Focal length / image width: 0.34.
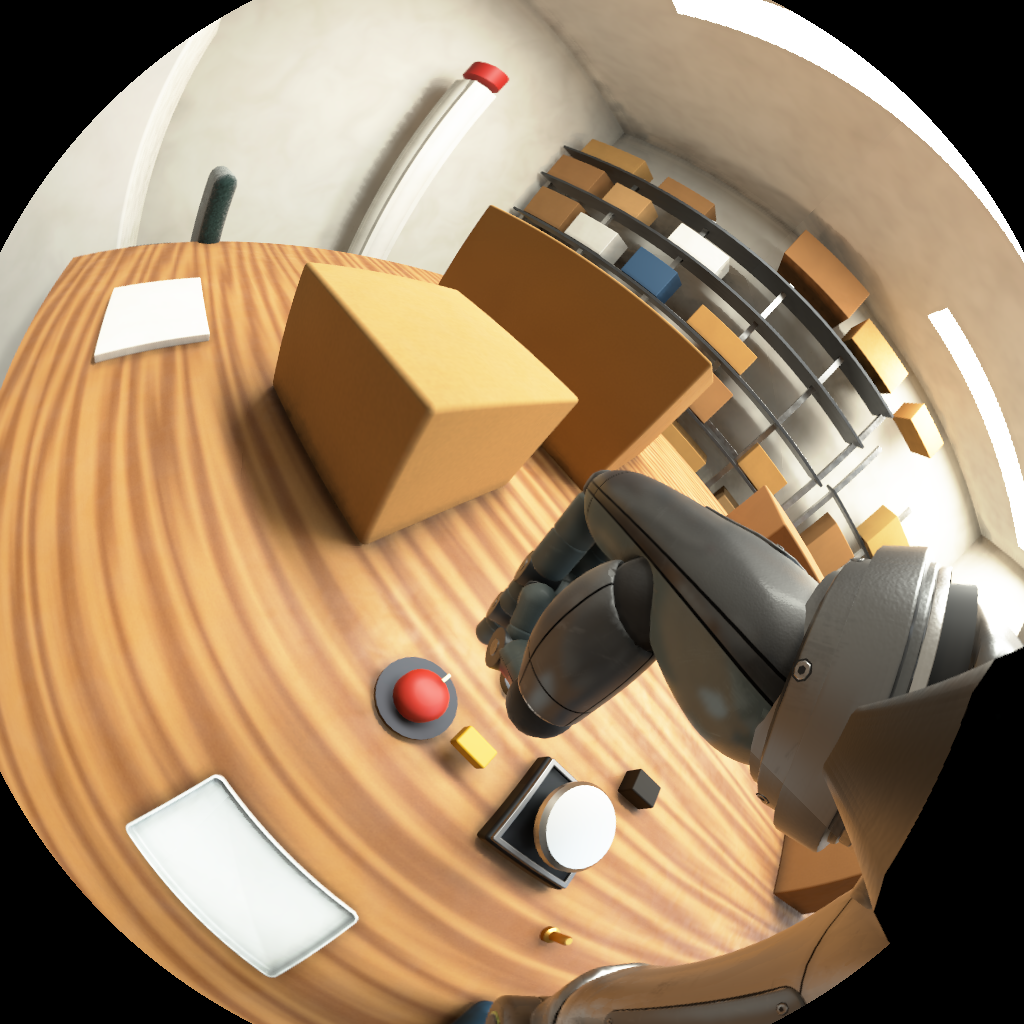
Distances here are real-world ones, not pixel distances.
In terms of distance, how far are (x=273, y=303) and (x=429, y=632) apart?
813 millimetres

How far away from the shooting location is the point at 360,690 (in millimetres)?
295

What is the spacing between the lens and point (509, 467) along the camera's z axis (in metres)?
0.560

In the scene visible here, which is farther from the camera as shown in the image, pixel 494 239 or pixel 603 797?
pixel 494 239

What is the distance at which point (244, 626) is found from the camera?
25.8 cm

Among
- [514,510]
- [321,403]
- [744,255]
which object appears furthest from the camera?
[744,255]

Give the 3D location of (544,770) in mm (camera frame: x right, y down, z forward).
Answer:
(36, 289, 311)

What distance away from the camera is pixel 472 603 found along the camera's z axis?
0.446 metres

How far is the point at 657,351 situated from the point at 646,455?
80.3cm

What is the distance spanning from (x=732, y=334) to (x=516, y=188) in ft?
8.170

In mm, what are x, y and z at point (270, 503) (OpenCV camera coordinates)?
(-295, -10, 352)

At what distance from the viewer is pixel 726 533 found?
2.84 inches

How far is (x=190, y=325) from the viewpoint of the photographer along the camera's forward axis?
0.373m

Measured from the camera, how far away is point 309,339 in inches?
13.76

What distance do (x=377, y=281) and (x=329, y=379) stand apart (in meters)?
0.181

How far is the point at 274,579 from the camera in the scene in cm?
30.7

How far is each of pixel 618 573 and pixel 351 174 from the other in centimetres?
299.9

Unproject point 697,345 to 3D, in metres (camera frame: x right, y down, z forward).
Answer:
(1.770, -1.589, 2.711)

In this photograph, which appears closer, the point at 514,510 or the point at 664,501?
the point at 664,501

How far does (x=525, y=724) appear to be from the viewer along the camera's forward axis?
100 mm

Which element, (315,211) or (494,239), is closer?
(494,239)

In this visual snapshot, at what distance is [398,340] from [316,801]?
0.452m

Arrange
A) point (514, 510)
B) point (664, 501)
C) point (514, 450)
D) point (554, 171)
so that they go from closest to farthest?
point (664, 501) < point (514, 450) < point (514, 510) < point (554, 171)
